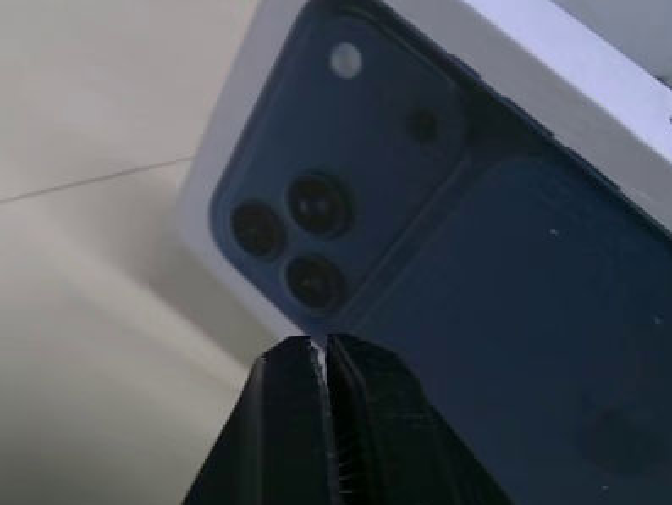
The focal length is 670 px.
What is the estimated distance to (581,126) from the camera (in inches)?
5.42

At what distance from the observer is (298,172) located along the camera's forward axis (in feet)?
0.576

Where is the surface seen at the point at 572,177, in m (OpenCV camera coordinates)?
(0.047, -0.015, 0.141)

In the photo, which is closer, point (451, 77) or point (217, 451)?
point (217, 451)

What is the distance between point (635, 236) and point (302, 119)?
0.081m

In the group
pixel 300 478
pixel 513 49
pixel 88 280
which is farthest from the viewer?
pixel 88 280

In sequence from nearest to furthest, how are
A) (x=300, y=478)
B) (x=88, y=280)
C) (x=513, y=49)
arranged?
(x=300, y=478)
(x=513, y=49)
(x=88, y=280)

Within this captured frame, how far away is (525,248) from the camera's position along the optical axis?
14.9 centimetres

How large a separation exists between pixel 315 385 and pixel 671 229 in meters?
0.093

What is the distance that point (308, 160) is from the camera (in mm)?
173

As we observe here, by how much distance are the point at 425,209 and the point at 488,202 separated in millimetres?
15

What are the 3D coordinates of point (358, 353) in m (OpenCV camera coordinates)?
(0.003, 0.013, 0.085)

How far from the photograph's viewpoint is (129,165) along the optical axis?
0.290 metres

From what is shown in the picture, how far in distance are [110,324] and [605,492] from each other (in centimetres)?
14.7

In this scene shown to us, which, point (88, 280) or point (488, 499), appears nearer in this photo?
point (488, 499)

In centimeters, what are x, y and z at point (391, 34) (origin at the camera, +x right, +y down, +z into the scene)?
(1.2, -4.9, 15.5)

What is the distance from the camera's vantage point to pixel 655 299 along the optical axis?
0.458ft

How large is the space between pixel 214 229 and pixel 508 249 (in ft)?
0.297

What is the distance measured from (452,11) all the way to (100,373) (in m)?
0.134

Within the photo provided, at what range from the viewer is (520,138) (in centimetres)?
14.3

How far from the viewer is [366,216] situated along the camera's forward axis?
166 mm

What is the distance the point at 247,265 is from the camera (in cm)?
19.7

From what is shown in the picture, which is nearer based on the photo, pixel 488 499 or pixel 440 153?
pixel 488 499
